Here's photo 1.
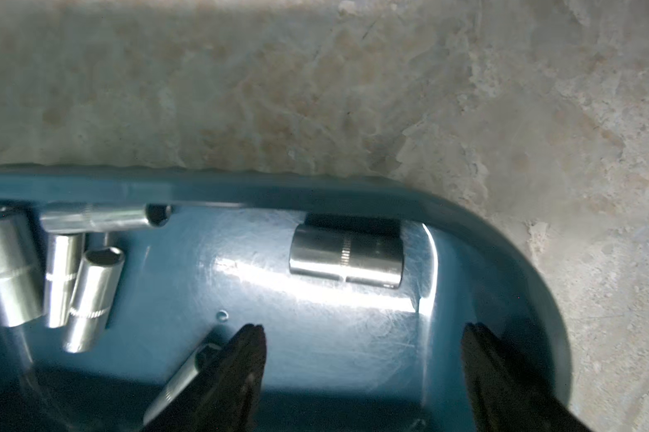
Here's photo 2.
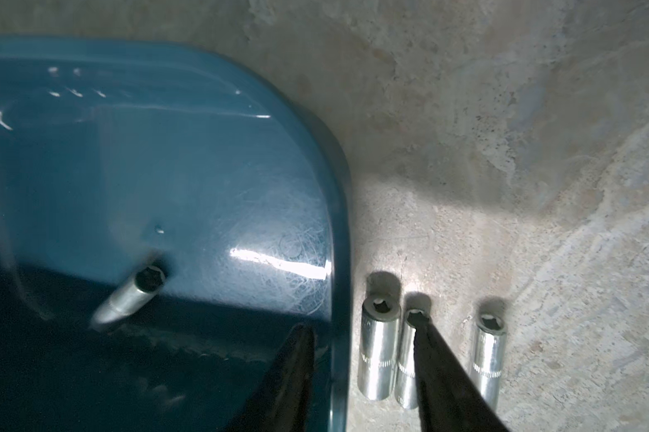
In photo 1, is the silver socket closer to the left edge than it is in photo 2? yes
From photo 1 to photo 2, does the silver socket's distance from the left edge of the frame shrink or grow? grow
